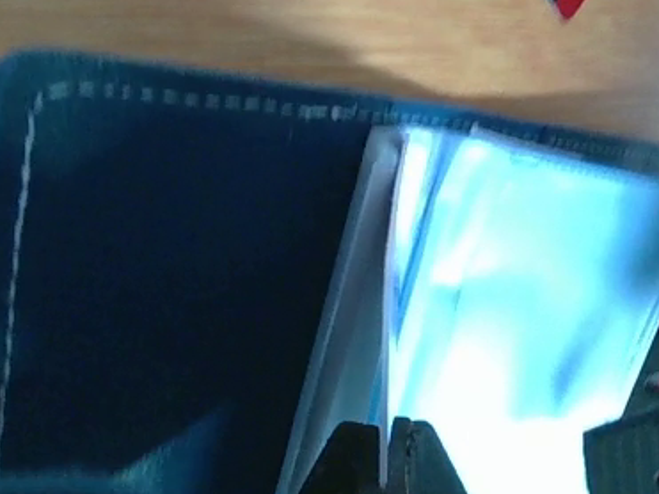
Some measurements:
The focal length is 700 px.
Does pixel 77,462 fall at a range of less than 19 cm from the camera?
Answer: yes
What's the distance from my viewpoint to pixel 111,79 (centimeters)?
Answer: around 9 cm
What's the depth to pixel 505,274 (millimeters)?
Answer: around 130 mm
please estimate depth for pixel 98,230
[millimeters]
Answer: around 93 mm
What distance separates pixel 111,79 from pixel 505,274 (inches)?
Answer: around 3 in
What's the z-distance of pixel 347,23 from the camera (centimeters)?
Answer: around 11 cm
